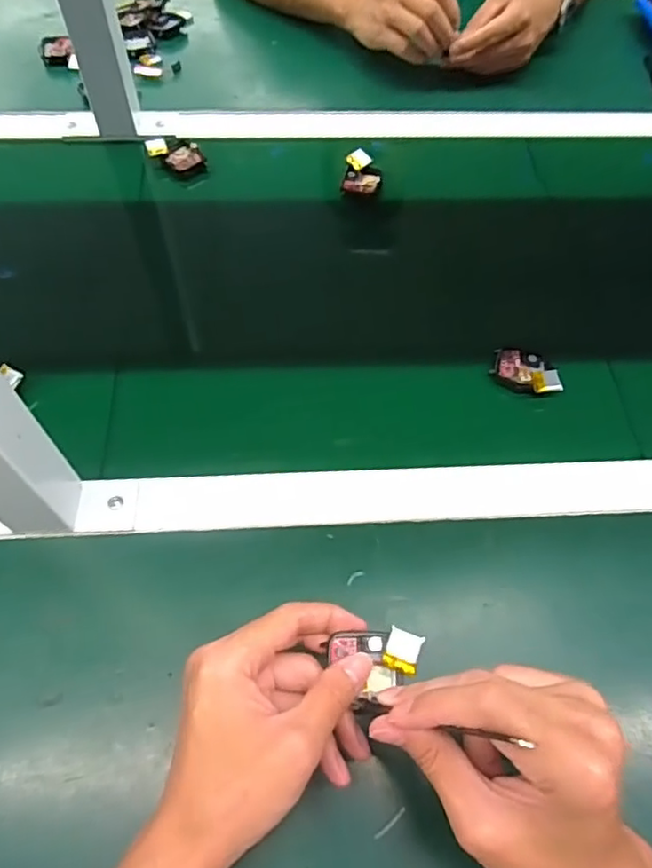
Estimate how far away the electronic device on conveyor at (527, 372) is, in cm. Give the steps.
Opposite edges: (490, 370), (563, 389)
Physical size ≈ 6.2 cm
Size in pixels = √((563 − 490)² + (389 − 370)²) = 75 px
Focal length ≈ 590 px
Distance = focal length × physical size / size in pixels = 590 × 6.2 / 75 = 48.8 cm
